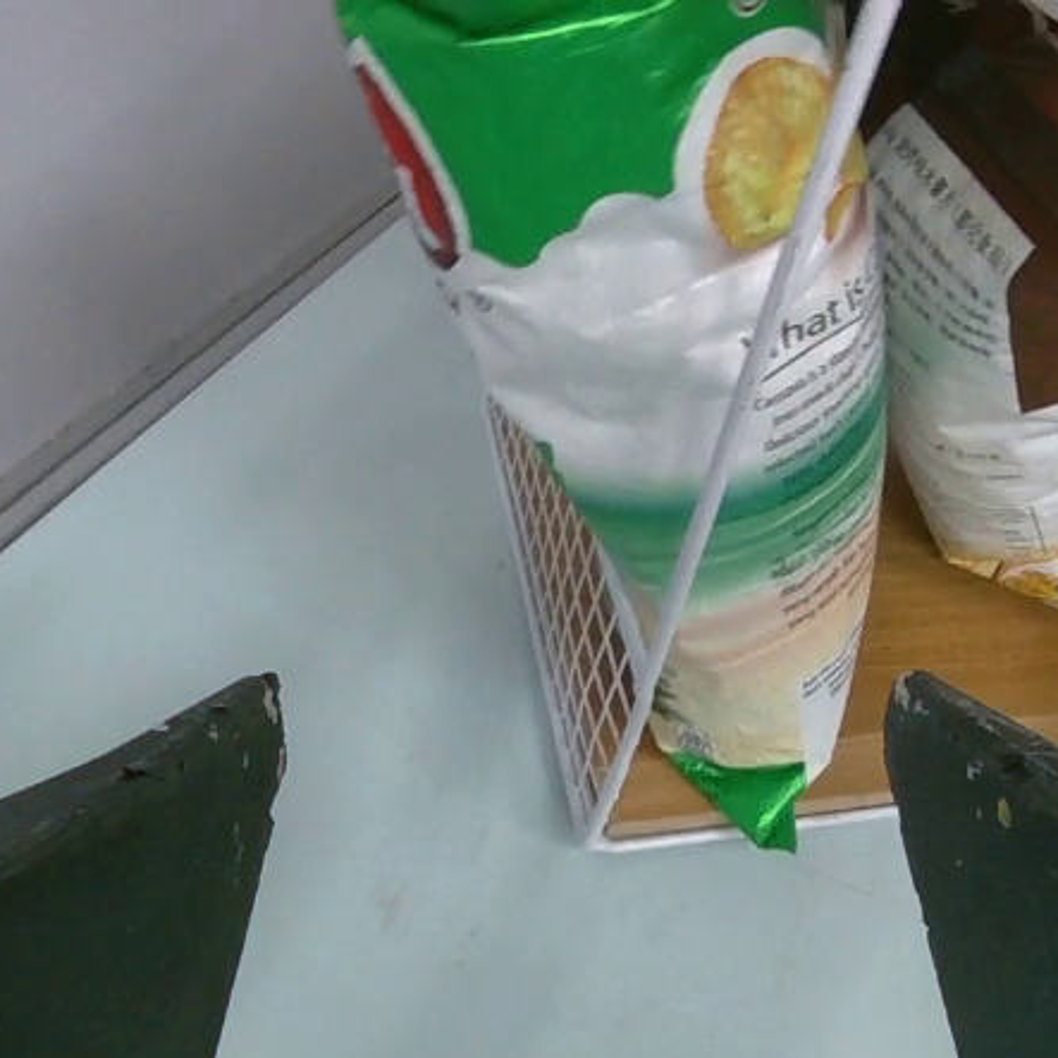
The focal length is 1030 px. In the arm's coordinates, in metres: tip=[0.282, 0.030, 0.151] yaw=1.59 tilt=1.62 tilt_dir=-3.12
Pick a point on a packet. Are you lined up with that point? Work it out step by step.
Packet: at (603, 125)
Spot straight below the gripper: (501, 1049)
Error right in the picture ≈ -0.004 m
Error up in the picture ≈ 0.076 m
Picture right, in the arm's axes = (cos(yaw), sin(yaw)) = (cos(1.59), sin(1.59)) = (-0.019, 1.000)
Picture up, in the arm's axes = (-sin(yaw), cos(yaw)) = (-1.000, -0.019)
Move = error right × picture right + error up × picture up = -0.004 × (-0.019, 1.000) + 0.076 × (-1.000, -0.019) = (-0.076, -0.005) m
New position = tip + move = (0.282, 0.030) + (-0.076, -0.005) = (0.206, 0.025) m
Length of the move = √((-0.076)² + (-0.005)²) = 0.076 m
Lined up (within 0.02 m)? 0.076 ≥ 0.02, so no
